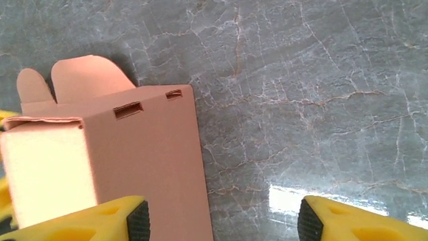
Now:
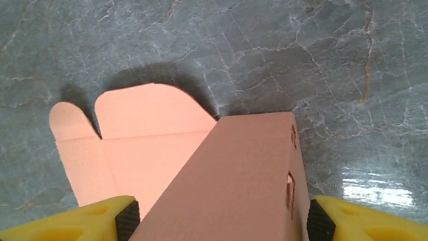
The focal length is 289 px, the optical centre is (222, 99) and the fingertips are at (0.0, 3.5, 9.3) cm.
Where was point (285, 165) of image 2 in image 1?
[139, 99]
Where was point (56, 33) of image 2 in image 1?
[30, 18]
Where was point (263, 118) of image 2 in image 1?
[163, 86]
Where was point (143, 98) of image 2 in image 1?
[84, 66]
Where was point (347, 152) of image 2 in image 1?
[226, 118]
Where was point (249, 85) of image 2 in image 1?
[160, 62]
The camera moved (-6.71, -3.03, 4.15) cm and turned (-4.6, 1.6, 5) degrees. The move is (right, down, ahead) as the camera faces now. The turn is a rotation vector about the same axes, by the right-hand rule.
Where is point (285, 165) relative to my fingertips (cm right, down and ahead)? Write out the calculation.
In image 1: (139, 99)
Lens distortion: small
Corrected for the turn = (139, 99) rotated by (4.6, -1.6, -5) degrees = (129, 83)
Parallax in x = 129 - 285 = -156 px
Pixels from centre = 129 - 222 = -93 px
Depth = (focal length × move right - pixels from centre × move ahead) / parallax = (289 × (-6.71) - (-93) × 4.15) / (-156) = (-1939.19 - (-385.95)) / (-156) = -1553.24 / (-156) = 10.0 cm
Right of the camera = (x - centre x) × depth / focal length = (285 - 222) × 10.0 / 289 = 2.2 cm
Down from the camera = (y - centre y) × depth / focal length = (165 - 99) × 10.0 / 289 = 2.3 cm
From the fingertips = (right, down, depth) - fingertips = (2.2, 2.3, 10.0) - (0.0, 3.5, 9.3) = (2.2, -1.2, 0.7) cm
Between the fingers? maybe
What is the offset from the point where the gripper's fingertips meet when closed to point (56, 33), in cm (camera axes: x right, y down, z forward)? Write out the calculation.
In image 1: (30, 18)
Lens distortion: small
Corrected for the turn = (30, 18) rotated by (4.6, -1.6, -5) degrees = (6, 9)
Parallax in x = 6 - 56 = -50 px
Pixels from centre = 6 - 222 = -216 px
Depth = (focal length × move right - pixels from centre × move ahead) / parallax = (289 × (-6.71) - (-216) × 4.15) / (-50) = (-1939.19 - (-896.4)) / (-50) = -1042.79 / (-50) = 20.9 cm
Right of the camera = (x - centre x) × depth / focal length = (56 - 222) × 20.9 / 289 = -12.0 cm
Down from the camera = (y - centre y) × depth / focal length = (33 - 99) × 20.9 / 289 = -4.8 cm
From the fingertips = (right, down, depth) - fingertips = (-12.0, -4.8, 20.9) - (0.0, 3.5, 9.3) = (-12.0, -8.3, 11.6) cm
Between the fingers? no
